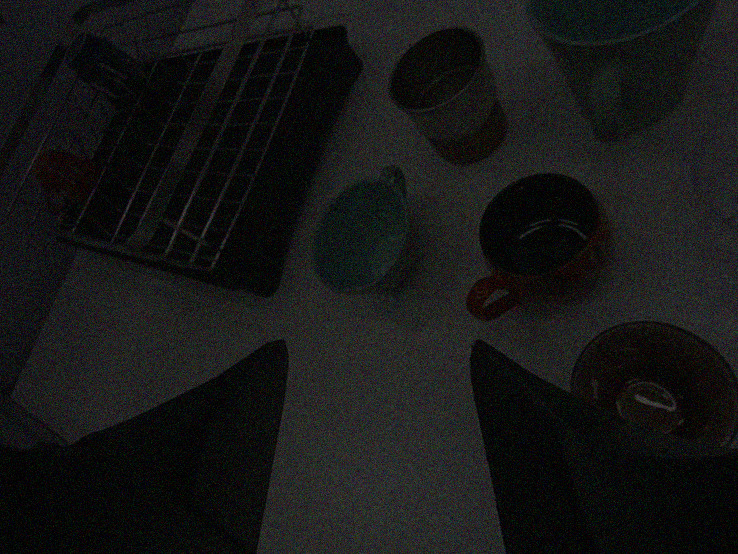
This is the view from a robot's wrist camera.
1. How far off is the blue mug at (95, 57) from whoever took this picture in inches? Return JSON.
{"result_in": 23.1}
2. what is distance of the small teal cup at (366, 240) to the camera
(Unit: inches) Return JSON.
{"result_in": 15.8}
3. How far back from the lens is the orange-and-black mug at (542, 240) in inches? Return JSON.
{"result_in": 12.6}
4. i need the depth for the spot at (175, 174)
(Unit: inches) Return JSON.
{"result_in": 14.4}
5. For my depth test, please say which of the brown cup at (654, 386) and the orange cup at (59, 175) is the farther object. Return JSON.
{"result": "orange cup"}
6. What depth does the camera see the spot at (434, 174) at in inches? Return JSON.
{"result_in": 16.2}
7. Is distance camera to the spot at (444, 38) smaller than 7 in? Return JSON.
{"result": false}
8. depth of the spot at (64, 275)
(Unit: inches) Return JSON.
{"result_in": 28.8}
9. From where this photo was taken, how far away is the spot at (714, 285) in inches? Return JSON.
{"result_in": 10.8}
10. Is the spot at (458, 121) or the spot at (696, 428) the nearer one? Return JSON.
{"result": "spot at (696, 428)"}
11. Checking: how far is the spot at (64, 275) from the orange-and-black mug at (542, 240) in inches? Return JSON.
{"result_in": 28.6}
